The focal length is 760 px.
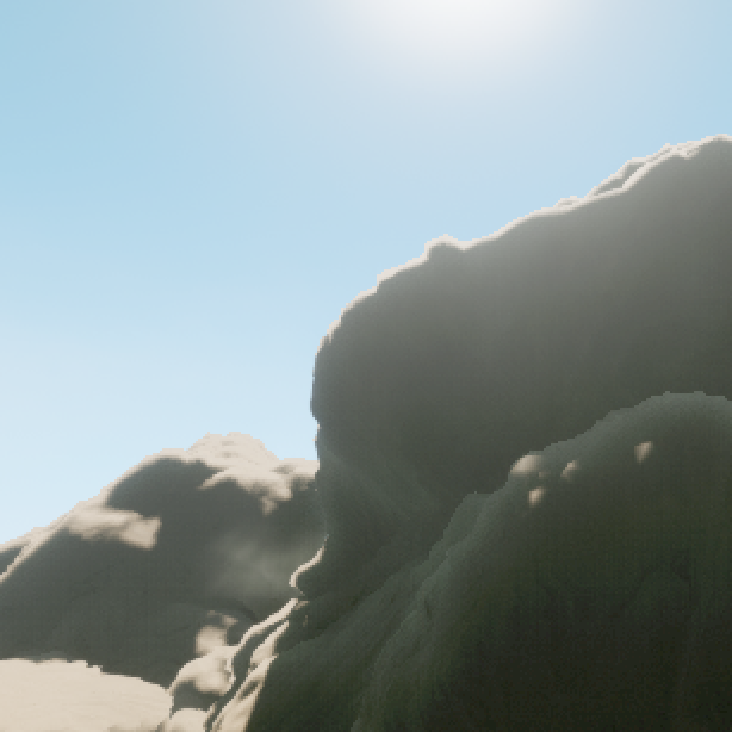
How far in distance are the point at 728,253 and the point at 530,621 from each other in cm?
2881

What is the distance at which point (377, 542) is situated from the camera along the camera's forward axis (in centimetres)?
5996

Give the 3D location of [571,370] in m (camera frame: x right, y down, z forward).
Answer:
(12.69, 0.30, 45.53)

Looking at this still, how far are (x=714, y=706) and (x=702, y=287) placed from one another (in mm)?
27481

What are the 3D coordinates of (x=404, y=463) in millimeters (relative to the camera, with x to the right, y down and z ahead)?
(2939, 6524, 52906)

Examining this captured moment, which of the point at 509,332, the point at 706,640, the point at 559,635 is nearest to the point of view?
the point at 706,640

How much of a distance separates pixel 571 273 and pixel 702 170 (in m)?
12.1

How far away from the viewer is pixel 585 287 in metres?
45.3

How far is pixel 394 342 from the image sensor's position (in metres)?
53.6

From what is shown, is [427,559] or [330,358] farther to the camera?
[330,358]

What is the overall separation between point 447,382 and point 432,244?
32.2 ft

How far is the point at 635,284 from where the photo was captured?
43.4 metres

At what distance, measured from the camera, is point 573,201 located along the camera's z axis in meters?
50.3

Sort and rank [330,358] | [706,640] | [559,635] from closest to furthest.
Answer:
[706,640]
[559,635]
[330,358]

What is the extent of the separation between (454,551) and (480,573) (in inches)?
63.3

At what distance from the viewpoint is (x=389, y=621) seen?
45.4m

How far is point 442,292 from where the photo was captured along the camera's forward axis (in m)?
53.0

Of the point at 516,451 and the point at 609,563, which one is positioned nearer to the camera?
the point at 609,563

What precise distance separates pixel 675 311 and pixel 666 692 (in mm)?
24788

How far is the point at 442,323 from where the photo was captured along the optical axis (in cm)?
5210

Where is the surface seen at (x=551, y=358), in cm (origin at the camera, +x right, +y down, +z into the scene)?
(1169, -44, 4629)

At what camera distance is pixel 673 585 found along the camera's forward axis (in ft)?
87.0

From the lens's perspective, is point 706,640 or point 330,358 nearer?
point 706,640
